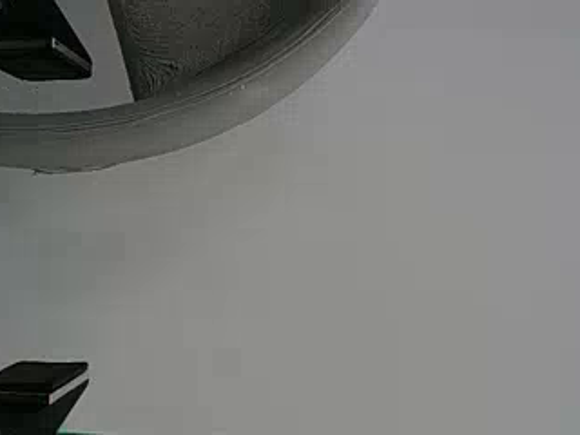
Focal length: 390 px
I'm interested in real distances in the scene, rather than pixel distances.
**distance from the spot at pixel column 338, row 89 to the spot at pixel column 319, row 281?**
The estimated distance from the spot at pixel column 319, row 281 to the spot at pixel column 338, row 89 is 10.7 cm.

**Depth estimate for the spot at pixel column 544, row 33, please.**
The distance from the camera to the spot at pixel column 544, row 33 is 21.8 cm.

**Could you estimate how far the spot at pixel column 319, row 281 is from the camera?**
Looking through the camera, the spot at pixel column 319, row 281 is about 21.9 cm away.

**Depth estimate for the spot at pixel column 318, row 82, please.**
The estimated depth of the spot at pixel column 318, row 82 from the camera is 21.6 cm.

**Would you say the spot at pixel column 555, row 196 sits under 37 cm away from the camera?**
Yes

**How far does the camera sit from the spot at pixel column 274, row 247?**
Measured from the camera, the spot at pixel column 274, row 247 is 21.8 cm away.

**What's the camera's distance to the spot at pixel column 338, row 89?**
The spot at pixel column 338, row 89 sits 21.6 cm from the camera.

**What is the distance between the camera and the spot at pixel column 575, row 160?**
Judging by eye, the spot at pixel column 575, row 160 is 22.1 cm from the camera.

